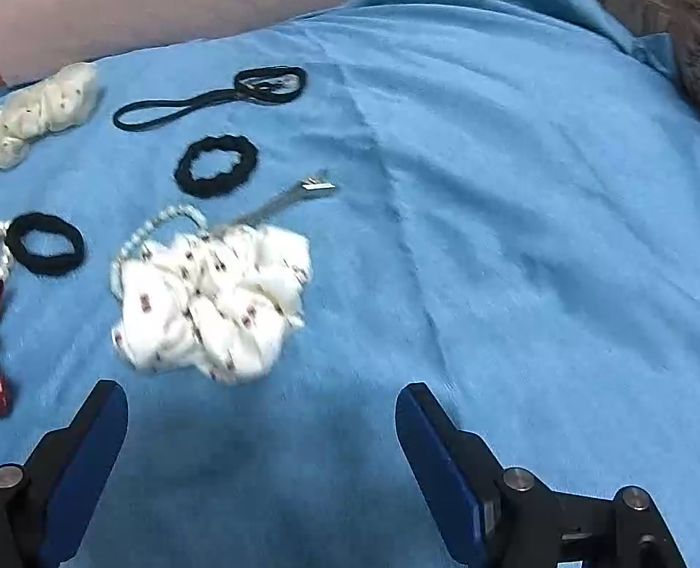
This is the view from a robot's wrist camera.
depth of the point at <221, 166> -> 261 millimetres
What distance is the point at <296, 332> from the camera at? -> 192 millimetres
Estimate depth: the point at <117, 20>. -> 407 millimetres
Quick one: the point at <152, 432> nearer the lens than the point at <540, 131>? Write 1 for yes and 0 for no. -> 1
The point at <82, 207> or the point at <262, 63>: which one is farther away from the camera? -> the point at <262, 63>
Distance between the point at <152, 432> and the point at <296, 332> please -> 75 millimetres
